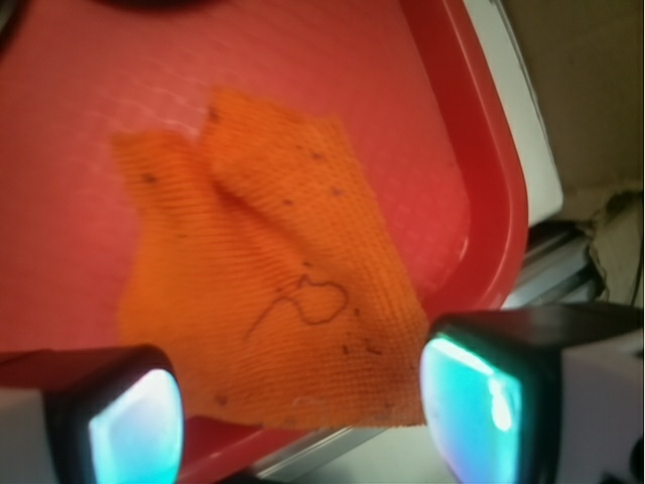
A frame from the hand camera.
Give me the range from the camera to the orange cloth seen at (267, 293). 0.10 metres
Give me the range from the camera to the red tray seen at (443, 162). 0.14 metres
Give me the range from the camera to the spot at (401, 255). 0.14 metres
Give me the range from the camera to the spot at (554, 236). 0.16 metres
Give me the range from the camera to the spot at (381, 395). 0.10 metres
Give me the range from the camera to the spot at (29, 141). 0.10 metres
